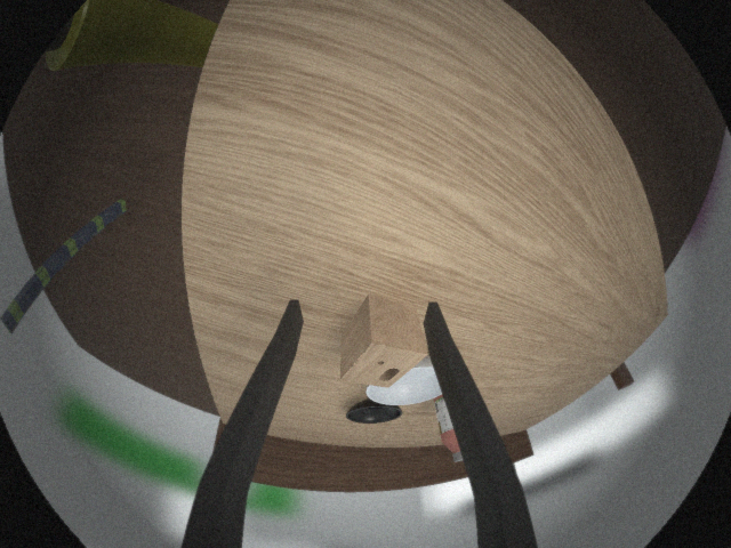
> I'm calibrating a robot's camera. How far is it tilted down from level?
52°.
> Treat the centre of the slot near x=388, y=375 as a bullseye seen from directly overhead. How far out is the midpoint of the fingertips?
12 centimeters.
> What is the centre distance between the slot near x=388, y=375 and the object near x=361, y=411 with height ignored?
21 centimeters.
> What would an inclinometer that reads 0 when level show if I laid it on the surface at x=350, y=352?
90°.
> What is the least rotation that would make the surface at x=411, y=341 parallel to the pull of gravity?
0°.
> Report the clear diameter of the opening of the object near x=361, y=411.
9 centimeters.
